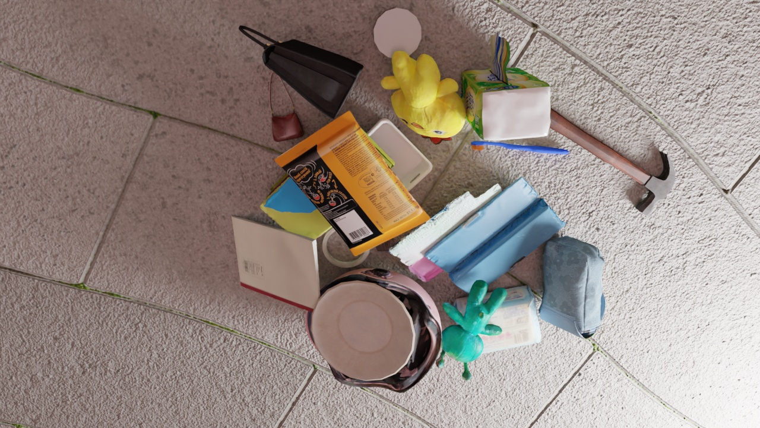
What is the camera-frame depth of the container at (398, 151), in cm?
97.9
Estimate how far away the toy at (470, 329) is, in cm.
103.4
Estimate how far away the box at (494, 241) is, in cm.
101.8
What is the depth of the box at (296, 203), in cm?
95.4
